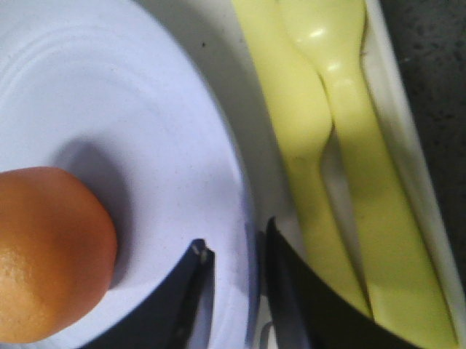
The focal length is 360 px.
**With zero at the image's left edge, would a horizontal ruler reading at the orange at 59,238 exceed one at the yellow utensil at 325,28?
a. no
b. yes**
a.

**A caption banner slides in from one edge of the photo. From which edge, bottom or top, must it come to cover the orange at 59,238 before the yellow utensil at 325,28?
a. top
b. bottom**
b.

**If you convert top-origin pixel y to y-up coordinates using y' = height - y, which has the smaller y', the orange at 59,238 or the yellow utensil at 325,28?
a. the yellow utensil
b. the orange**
b.

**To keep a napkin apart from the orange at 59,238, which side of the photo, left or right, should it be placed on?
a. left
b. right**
b.

